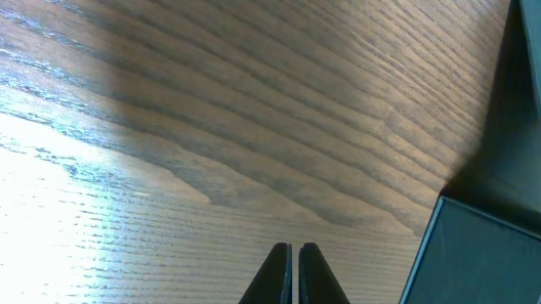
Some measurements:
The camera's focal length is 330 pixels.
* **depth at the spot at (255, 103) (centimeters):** 16.4
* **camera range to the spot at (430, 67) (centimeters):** 20.7
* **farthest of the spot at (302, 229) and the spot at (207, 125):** spot at (302, 229)
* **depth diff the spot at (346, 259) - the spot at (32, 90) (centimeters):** 9.5
